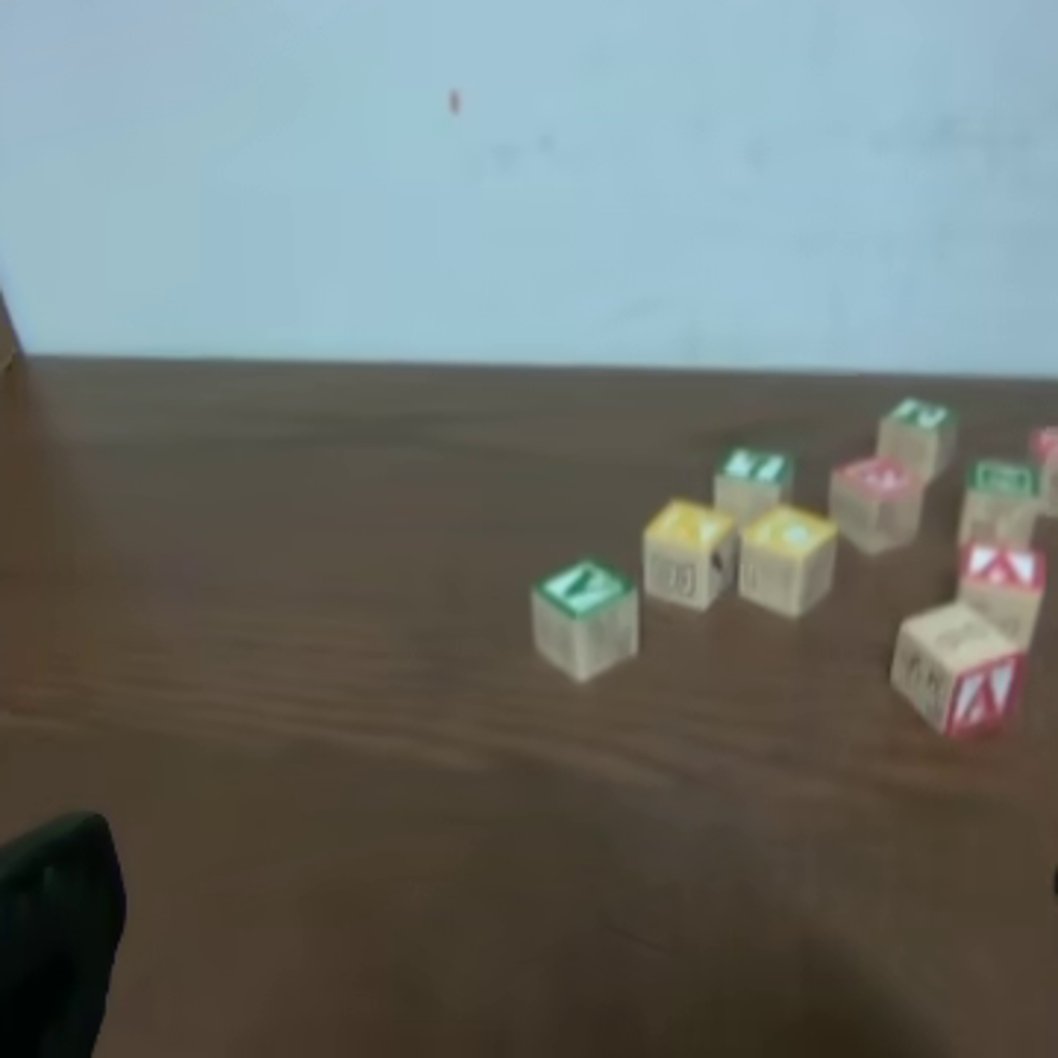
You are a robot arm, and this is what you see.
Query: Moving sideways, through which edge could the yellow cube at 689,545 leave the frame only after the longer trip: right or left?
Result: left
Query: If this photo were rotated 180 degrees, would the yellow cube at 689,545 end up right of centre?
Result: no
